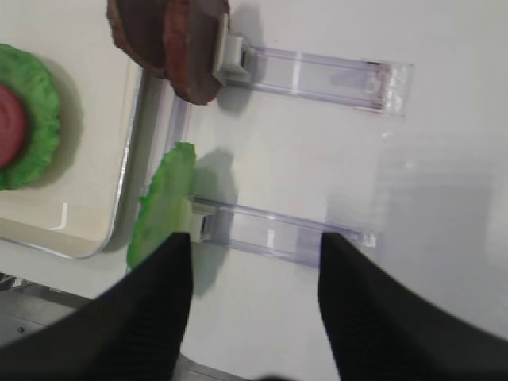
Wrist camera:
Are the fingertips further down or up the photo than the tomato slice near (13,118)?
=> down
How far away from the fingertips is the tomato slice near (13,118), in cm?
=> approx. 27.1 centimetres
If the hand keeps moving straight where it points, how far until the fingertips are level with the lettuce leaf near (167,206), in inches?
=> approx. 4.3 inches
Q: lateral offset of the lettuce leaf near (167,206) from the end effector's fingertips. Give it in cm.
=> 5.4 centimetres left
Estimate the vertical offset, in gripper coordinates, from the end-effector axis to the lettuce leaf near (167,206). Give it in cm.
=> 3.6 centimetres down
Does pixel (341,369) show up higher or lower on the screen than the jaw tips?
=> lower
